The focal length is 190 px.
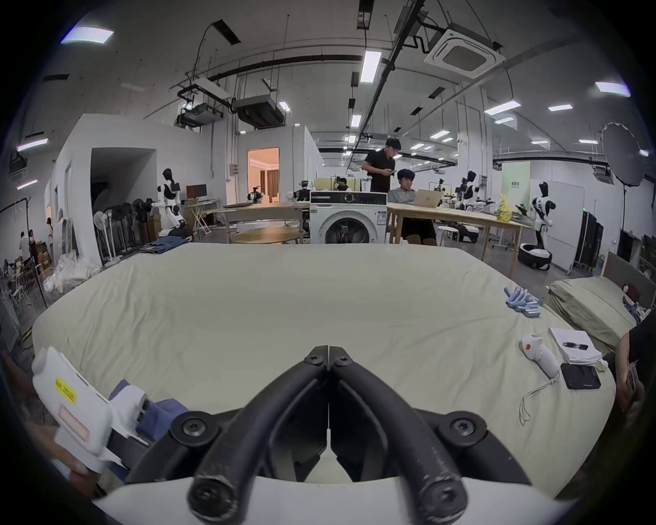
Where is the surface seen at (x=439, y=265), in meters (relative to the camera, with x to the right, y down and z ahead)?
(0.471, 0.012, 0.734)

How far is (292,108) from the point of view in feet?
21.76

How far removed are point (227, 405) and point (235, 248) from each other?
0.86 meters

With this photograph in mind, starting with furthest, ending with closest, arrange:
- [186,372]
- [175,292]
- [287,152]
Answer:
[287,152] > [175,292] > [186,372]

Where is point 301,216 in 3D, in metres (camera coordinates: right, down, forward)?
(-0.227, -0.396, 1.633)

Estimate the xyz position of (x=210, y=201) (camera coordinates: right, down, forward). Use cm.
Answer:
(-328.6, -172.6, 465.9)

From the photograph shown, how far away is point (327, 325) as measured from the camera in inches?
15.56

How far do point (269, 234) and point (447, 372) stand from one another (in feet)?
6.01

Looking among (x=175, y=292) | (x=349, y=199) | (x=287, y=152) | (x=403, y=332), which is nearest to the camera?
(x=403, y=332)

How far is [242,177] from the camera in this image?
5754mm

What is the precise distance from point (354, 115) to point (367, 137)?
1.93m

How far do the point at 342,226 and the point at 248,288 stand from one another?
3.501 ft

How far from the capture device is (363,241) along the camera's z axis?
1541 millimetres

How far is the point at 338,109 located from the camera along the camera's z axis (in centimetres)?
675.1

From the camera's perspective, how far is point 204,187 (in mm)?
4685

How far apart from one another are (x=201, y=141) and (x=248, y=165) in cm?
185.3

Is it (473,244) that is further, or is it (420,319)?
(473,244)

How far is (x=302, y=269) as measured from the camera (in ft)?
2.24

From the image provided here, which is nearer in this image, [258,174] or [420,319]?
[420,319]

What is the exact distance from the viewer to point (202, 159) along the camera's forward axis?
15.281 feet

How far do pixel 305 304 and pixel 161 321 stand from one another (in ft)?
1.24

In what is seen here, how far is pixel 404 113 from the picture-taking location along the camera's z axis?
22.369 feet

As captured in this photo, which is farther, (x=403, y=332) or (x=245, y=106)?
(x=245, y=106)
